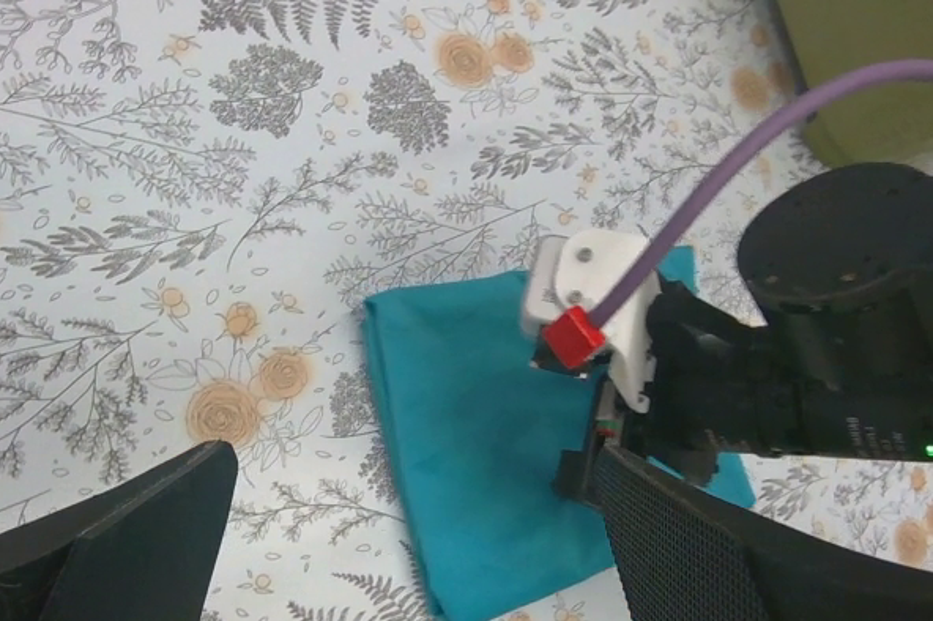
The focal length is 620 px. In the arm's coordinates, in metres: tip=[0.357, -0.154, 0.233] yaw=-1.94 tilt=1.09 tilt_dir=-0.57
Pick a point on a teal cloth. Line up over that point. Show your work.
Teal cloth: pixel (479, 424)
Where the gripper would land: (277, 477)
Error right in the image ≈ 0.117 m
Error up in the image ≈ 0.032 m
Image right, in the arm's axes = (cos(yaw), sin(yaw)) = (cos(-1.94), sin(-1.94)) = (-0.361, -0.933)
Image up, in the arm's axes = (-sin(yaw), cos(yaw)) = (0.933, -0.361)
Move = error right * image right + error up * image up = 0.117 * (-0.361, -0.933) + 0.032 * (0.933, -0.361) = (-0.012, -0.121) m
Target = tip + move = (0.357, -0.154) + (-0.012, -0.121) = (0.345, -0.275) m
Length of the move = sqrt((-0.012)^2 + (-0.121)^2) = 0.122 m
Already lined up (within 0.02 m)? 0.122 >= 0.02, so no
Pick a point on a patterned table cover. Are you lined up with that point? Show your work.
Patterned table cover: pixel (174, 189)
Where the gripper would land: (277, 477)
Error right in the image ≈ -0.066 m
Error up in the image ≈ 0.159 m
Image right, in the arm's axes = (cos(yaw), sin(yaw)) = (cos(-1.94), sin(-1.94)) = (-0.361, -0.933)
Image up, in the arm's axes = (-sin(yaw), cos(yaw)) = (0.933, -0.361)
Move = error right * image right + error up * image up = -0.066 * (-0.361, -0.933) + 0.159 * (0.933, -0.361) = (0.172, 0.004) m
Target = tip + move = (0.357, -0.154) + (0.172, 0.004) = (0.529, -0.150) m
Length of the move = sqrt(0.172^2 + 0.004^2) = 0.172 m
Lined up (within 0.02 m)? 0.172 >= 0.02, so no
